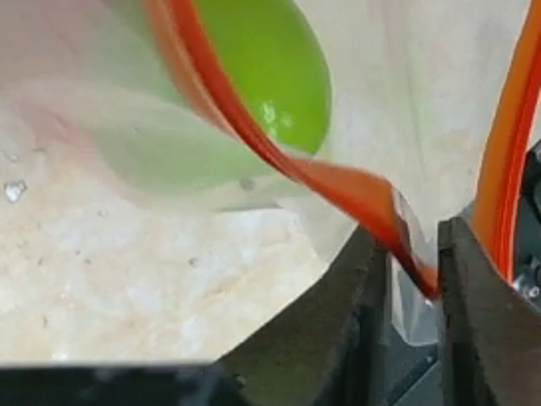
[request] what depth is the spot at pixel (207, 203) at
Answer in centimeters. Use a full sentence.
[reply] The camera is separated from the spot at pixel (207, 203) by 39.5 cm.
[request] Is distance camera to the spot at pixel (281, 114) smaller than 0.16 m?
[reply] No
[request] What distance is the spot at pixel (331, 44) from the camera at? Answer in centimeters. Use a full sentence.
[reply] From the lens, the spot at pixel (331, 44) is about 40.4 cm away.
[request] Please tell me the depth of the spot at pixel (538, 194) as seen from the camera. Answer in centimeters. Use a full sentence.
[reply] From the lens, the spot at pixel (538, 194) is about 48.7 cm away.
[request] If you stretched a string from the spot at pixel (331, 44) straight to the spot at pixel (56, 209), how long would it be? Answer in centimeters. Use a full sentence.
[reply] A straight line from the spot at pixel (331, 44) to the spot at pixel (56, 209) would be 15.5 cm long.
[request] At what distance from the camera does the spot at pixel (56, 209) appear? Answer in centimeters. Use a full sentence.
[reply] Seen from the camera, the spot at pixel (56, 209) lies at a depth of 36.4 cm.
